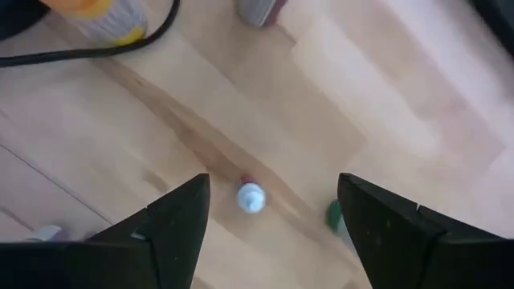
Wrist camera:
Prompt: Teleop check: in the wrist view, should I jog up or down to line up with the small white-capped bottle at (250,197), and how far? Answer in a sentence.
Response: In the end effector's frame, the small white-capped bottle at (250,197)'s up/down displacement from the approach line is 3.5 centimetres down.

